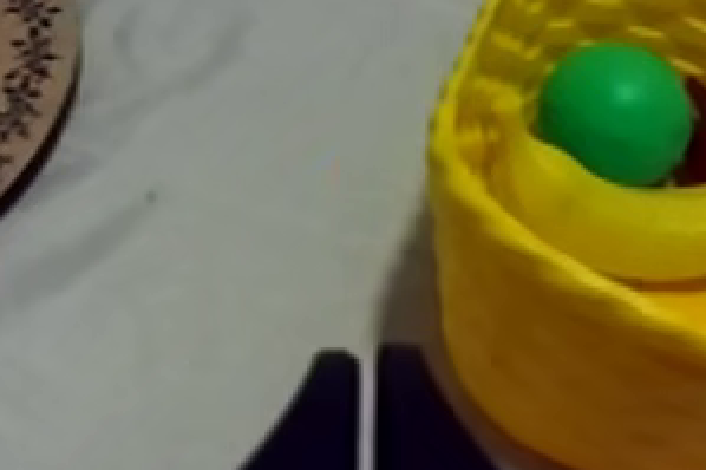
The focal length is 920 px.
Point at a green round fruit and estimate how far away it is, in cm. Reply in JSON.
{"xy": [612, 105], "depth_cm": 35.3}
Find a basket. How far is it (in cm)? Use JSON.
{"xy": [678, 386], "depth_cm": 22.9}
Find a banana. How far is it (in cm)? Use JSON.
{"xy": [662, 235], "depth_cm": 34.4}
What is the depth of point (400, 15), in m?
0.464
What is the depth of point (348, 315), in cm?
33.0
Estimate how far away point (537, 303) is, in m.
0.234
